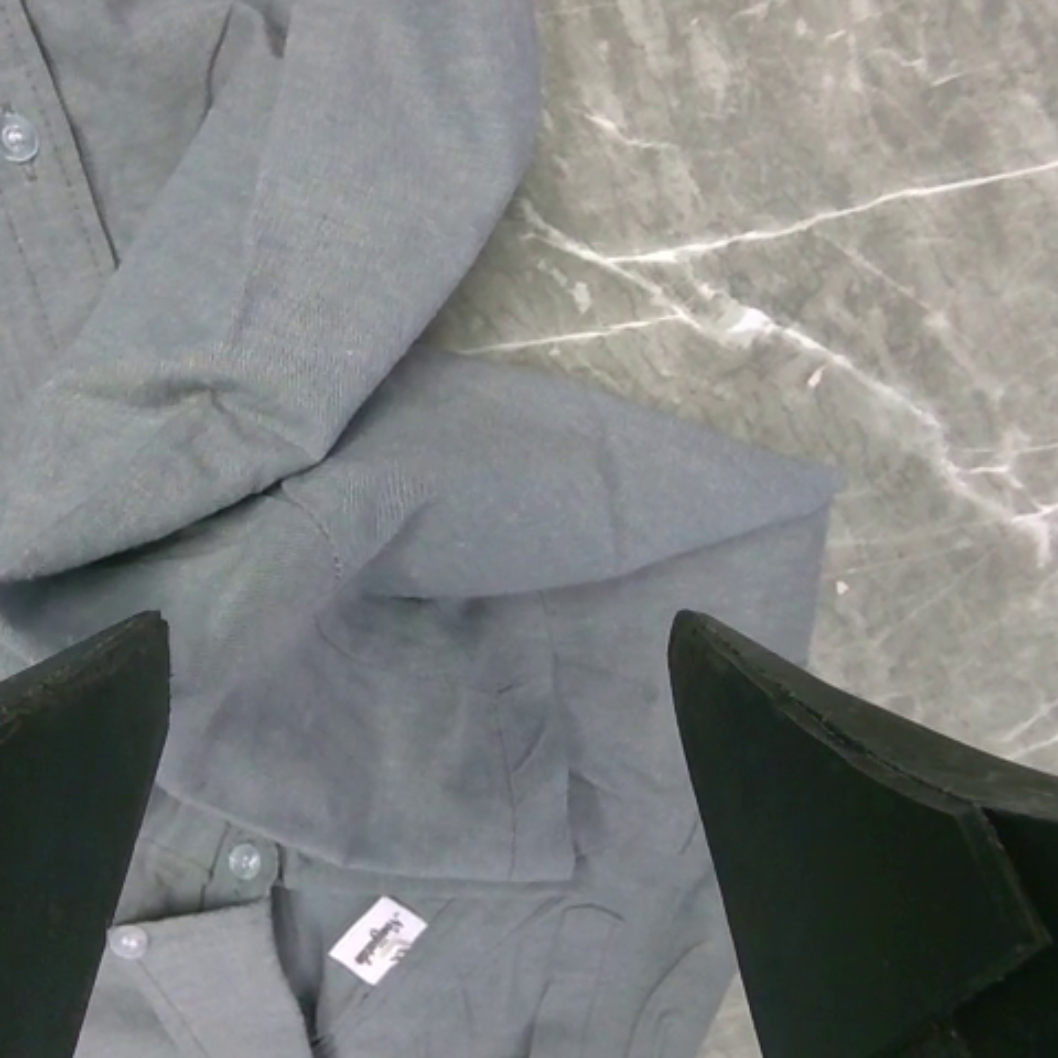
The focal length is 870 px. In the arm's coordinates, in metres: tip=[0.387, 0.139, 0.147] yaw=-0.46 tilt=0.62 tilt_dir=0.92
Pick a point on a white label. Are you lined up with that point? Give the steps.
White label: pixel (380, 937)
Where the gripper would land if lowered straight down: (396, 536)
Error right in the image ≈ -0.006 m
Error up in the image ≈ -0.177 m
Image right, in the arm's axes = (cos(yaw), sin(yaw)) = (cos(-0.46), sin(-0.46)) = (0.896, -0.444)
Image up, in the arm's axes = (-sin(yaw), cos(yaw)) = (0.444, 0.896)
Move = error right × image right + error up × image up = -0.006 × (0.896, -0.444) + (-0.177) × (0.444, 0.896) = (-0.084, -0.156) m
Target = tip + move = (0.387, 0.139) + (-0.084, -0.156) = (0.303, -0.017) m
Length of the move = √((-0.084)² + (-0.156)²) = 0.177 m
Lined up (within 0.02 m)? 0.177 ≥ 0.02, so no
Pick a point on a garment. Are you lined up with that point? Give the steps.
Garment: pixel (243, 419)
Where the gripper would land if lowered straight down: (396, 536)
Error right in the image ≈ -0.033 m
Error up in the image ≈ 0.029 m
Image right, in the arm's axes = (cos(yaw), sin(yaw)) = (cos(-0.46), sin(-0.46)) = (0.896, -0.444)
Image up, in the arm's axes = (-sin(yaw), cos(yaw)) = (0.444, 0.896)
Move = error right × image right + error up × image up = -0.033 × (0.896, -0.444) + 0.029 × (0.444, 0.896) = (-0.017, 0.041) m
Target = tip + move = (0.387, 0.139) + (-0.017, 0.041) = (0.370, 0.180) m
Length of the move = √((-0.017)² + 0.041²) = 0.044 m
Lined up (within 0.02 m)? 0.044 ≥ 0.02, so no
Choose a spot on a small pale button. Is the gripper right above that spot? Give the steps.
Small pale button: pixel (14, 133)
Where the gripper would land if lowered straight down: (396, 536)
Error right in the image ≈ -0.098 m
Error up in the image ≈ 0.100 m
Image right, in the arm's axes = (cos(yaw), sin(yaw)) = (cos(-0.46), sin(-0.46)) = (0.896, -0.444)
Image up, in the arm's axes = (-sin(yaw), cos(yaw)) = (0.444, 0.896)
Move = error right × image right + error up × image up = -0.098 × (0.896, -0.444) + 0.100 × (0.444, 0.896) = (-0.043, 0.133) m
Target = tip + move = (0.387, 0.139) + (-0.043, 0.133) = (0.344, 0.272) m
Length of the move = √((-0.043)² + 0.133²) = 0.140 m
Lined up (within 0.02 m)? 0.140 ≥ 0.02, so no
